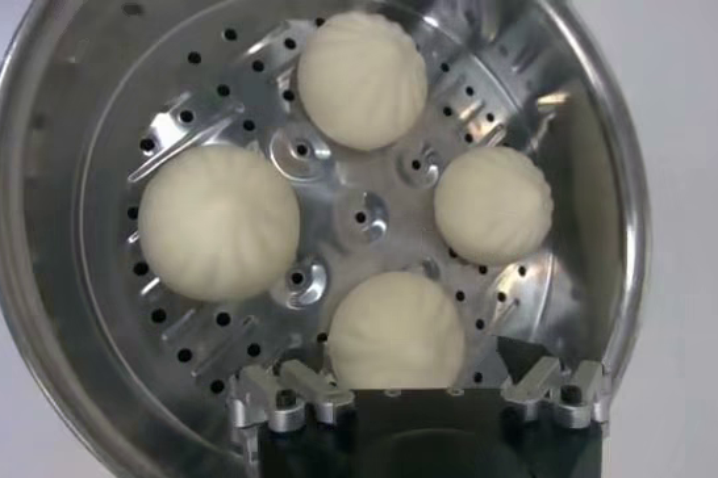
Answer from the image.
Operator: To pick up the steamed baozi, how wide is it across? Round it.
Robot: 7 cm.
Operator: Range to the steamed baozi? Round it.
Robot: 22 cm.
